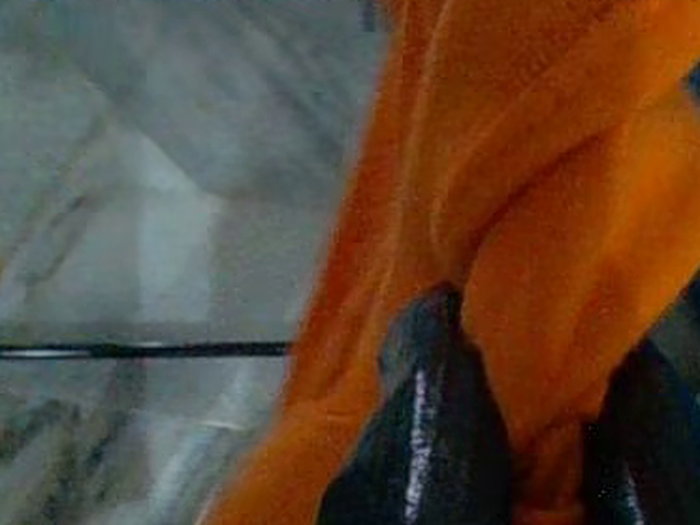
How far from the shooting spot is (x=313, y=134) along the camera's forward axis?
1034 mm

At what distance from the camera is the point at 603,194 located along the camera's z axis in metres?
0.07

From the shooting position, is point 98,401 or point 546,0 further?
point 98,401

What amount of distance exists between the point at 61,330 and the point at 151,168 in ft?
0.75

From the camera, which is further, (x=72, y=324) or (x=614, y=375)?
(x=72, y=324)

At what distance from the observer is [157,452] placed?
810 millimetres

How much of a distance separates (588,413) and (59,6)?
1169mm

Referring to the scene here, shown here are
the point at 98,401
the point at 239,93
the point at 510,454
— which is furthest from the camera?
the point at 239,93

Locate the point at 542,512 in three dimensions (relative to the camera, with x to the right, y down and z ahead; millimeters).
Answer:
(17, 22, 64)

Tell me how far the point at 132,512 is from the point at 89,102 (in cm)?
52.4

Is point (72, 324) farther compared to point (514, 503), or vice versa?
point (72, 324)

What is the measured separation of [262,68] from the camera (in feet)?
3.57

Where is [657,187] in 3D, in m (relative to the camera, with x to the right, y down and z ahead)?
(0.029, -0.007, 0.069)

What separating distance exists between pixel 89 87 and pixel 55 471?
49.5 centimetres

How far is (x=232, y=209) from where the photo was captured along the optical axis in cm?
96.5

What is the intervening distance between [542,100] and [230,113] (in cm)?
100.4

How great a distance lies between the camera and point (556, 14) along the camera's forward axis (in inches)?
2.59

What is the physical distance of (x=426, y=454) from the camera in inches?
2.36

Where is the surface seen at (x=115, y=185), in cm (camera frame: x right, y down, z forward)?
(-27.8, -9.1, 96.7)

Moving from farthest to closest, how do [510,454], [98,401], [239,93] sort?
[239,93] → [98,401] → [510,454]

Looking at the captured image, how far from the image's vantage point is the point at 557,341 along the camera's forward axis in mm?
65

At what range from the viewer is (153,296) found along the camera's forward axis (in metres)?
0.90

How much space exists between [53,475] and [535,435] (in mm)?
815
